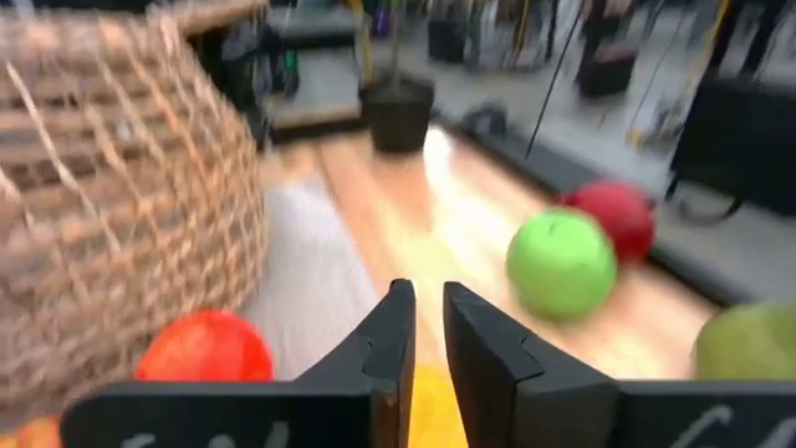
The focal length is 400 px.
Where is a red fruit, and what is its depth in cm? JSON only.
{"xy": [611, 214], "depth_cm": 33.7}
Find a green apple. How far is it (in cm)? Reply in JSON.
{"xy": [564, 263], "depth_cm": 29.0}
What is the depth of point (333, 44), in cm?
96.4
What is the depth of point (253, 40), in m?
0.735
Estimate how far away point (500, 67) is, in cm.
480.8
